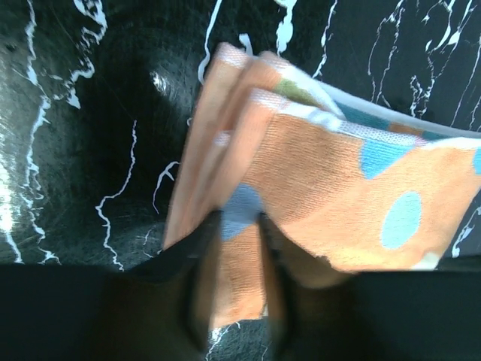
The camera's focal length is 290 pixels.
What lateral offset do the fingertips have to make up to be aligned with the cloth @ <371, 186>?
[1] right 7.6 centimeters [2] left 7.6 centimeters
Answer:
[1]
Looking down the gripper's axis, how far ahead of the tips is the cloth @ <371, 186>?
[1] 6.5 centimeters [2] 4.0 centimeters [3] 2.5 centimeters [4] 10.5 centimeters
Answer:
[3]
